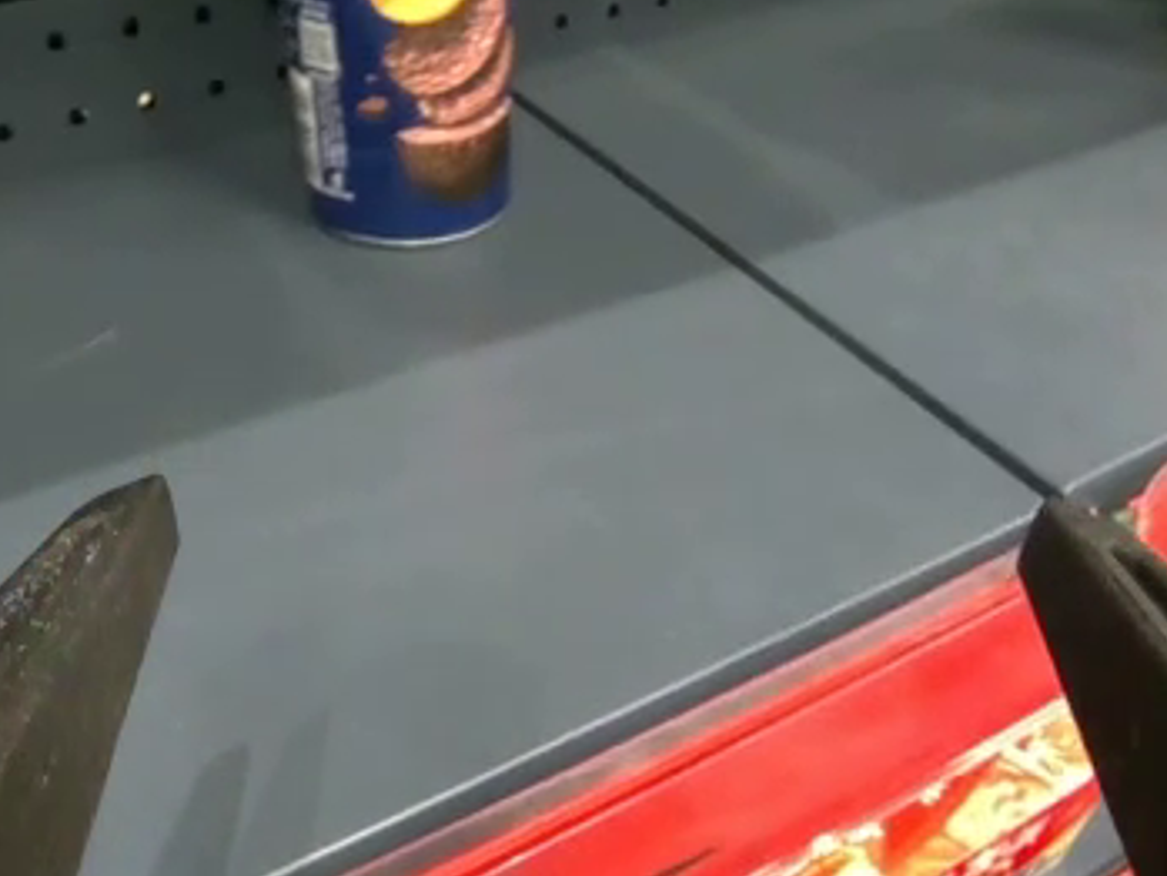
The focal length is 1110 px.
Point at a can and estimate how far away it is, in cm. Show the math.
Position in the image: (402, 51)
Opposite edges: (295, 110), (509, 110)
Size in the image = 509 − 295 = 214 px
Physical size ≈ 6.3 cm
Depth = focal length × physical size / size in the image = 1110 × 6.3 / 214 = 32.7 cm
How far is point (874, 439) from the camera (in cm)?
27.4
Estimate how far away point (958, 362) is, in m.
0.296
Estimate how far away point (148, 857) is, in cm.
19.0
